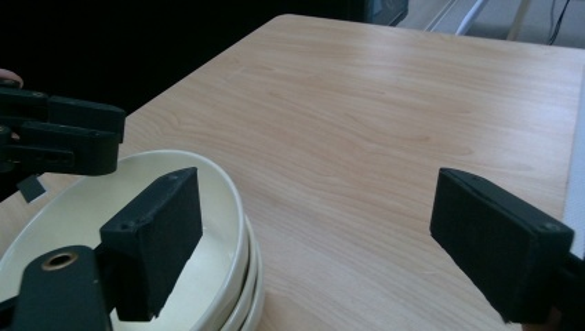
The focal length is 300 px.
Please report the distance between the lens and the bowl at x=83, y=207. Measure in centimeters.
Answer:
17.7 cm.
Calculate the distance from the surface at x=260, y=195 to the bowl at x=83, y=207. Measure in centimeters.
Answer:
15.0 cm.
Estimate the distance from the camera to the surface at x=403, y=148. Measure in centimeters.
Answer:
31.1 cm.
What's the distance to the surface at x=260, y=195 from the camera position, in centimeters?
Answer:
29.5 cm.
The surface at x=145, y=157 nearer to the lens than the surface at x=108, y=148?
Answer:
No.
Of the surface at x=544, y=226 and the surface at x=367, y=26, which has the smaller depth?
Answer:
The surface at x=544, y=226.
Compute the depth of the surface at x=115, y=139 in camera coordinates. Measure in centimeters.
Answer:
16.3 cm.
